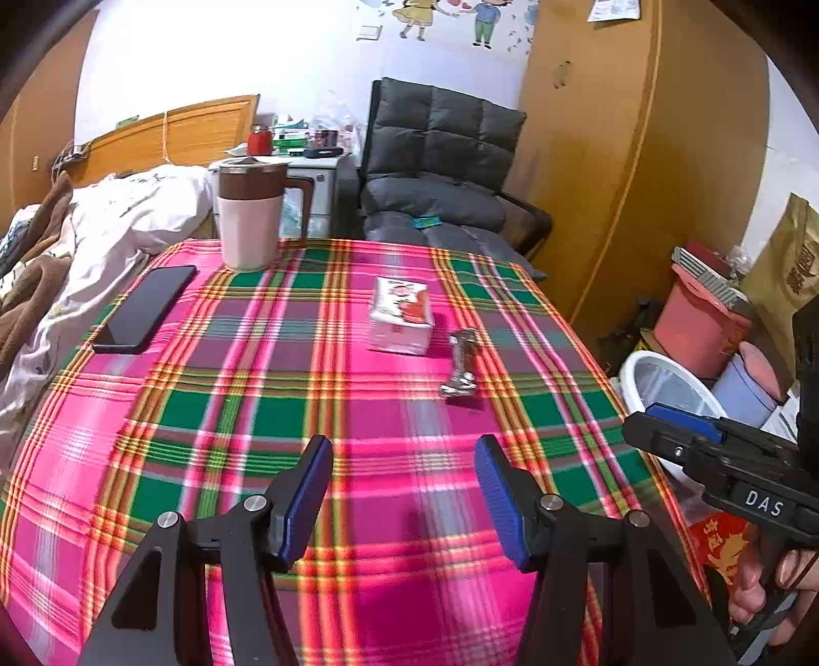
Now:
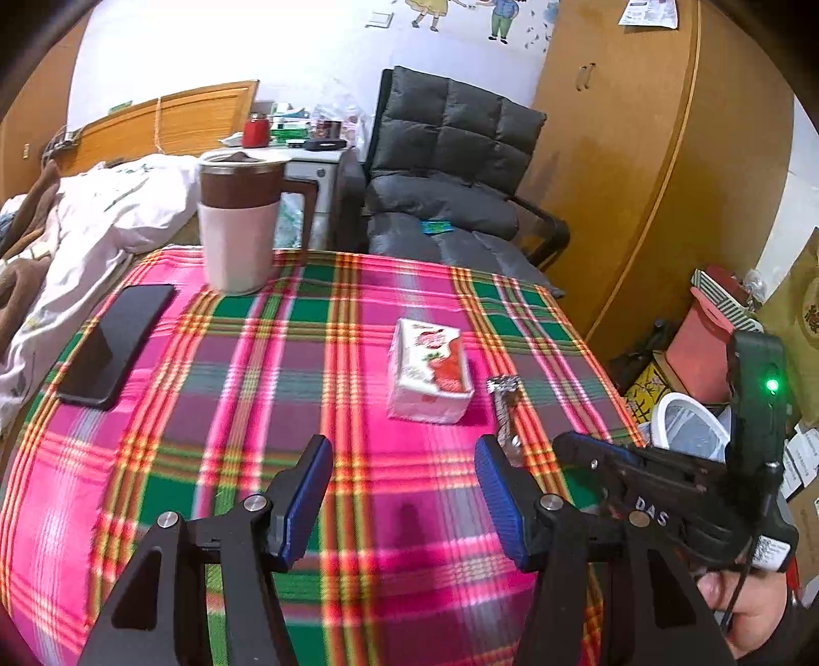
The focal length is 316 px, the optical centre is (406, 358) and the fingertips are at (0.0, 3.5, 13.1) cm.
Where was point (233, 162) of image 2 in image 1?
[244, 164]
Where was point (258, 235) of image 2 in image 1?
[267, 225]
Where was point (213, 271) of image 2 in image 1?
[230, 253]
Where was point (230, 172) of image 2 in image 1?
[242, 171]
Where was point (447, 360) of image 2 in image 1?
[413, 304]
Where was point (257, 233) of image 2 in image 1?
[265, 224]
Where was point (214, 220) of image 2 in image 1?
[230, 211]
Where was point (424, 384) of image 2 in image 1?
[392, 317]
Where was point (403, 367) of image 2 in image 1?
[376, 306]
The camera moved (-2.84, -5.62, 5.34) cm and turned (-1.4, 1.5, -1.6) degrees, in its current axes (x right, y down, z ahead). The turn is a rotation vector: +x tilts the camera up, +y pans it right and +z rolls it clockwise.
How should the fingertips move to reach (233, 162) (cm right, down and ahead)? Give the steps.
Same point in image 1: (244, 164)
Lens distortion: too large to triangulate
Depth by eye ≈ 20.5 cm
Right of the camera ≈ -15.2 cm
Down from the camera ≈ -17.2 cm
Offset = (right, down, depth) − fingertips = (-15.2, -17.2, 20.5) − (0.0, 3.5, 13.1) = (-15.2, -20.7, 7.4) cm
Would closing now pinch that exact spot? no
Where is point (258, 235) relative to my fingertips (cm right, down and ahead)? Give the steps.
Same point in image 1: (267, 225)
Lens distortion: too large to triangulate
Depth by eye ≈ 25.1 cm
Right of the camera ≈ -13.6 cm
Down from the camera ≈ -11.3 cm
Offset = (right, down, depth) − fingertips = (-13.6, -11.3, 25.1) − (0.0, 3.5, 13.1) = (-13.6, -14.8, 12.0) cm
Would closing now pinch that exact spot? no
